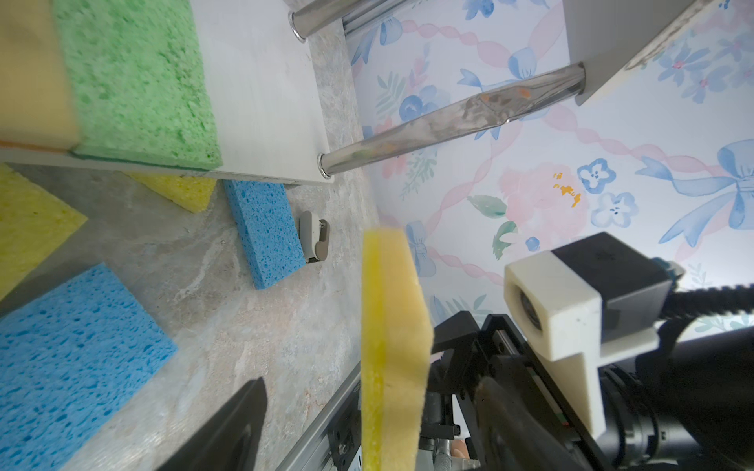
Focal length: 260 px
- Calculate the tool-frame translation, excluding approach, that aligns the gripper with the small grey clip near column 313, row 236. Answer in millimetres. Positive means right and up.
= (-79, -71)
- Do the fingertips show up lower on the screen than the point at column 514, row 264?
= yes
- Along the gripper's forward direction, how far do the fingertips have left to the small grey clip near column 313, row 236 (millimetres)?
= 261
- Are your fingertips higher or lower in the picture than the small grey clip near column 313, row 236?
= lower
